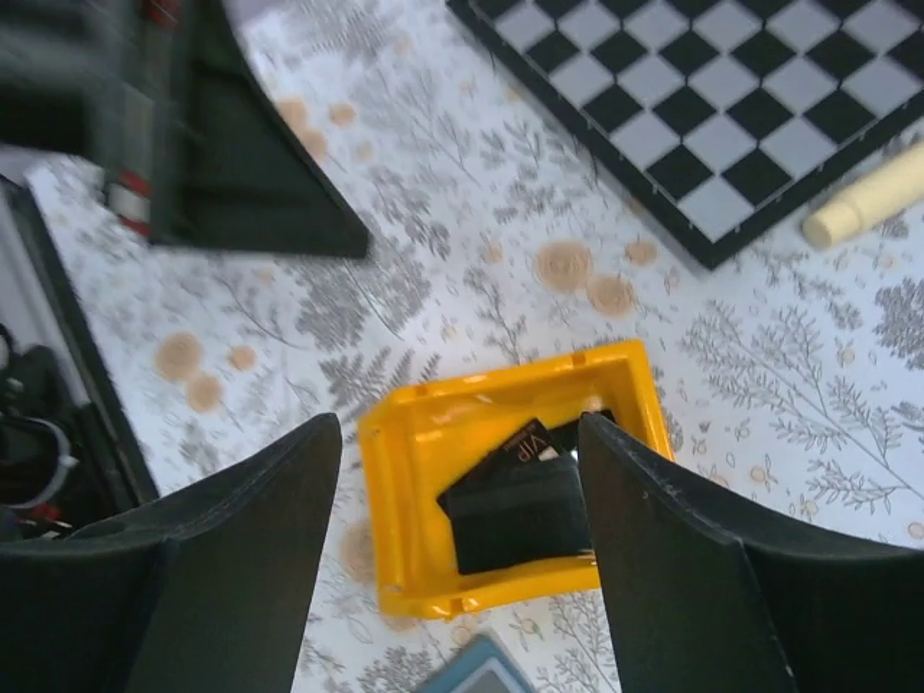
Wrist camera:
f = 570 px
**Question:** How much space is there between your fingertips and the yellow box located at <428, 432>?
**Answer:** Estimated at 238 millimetres.

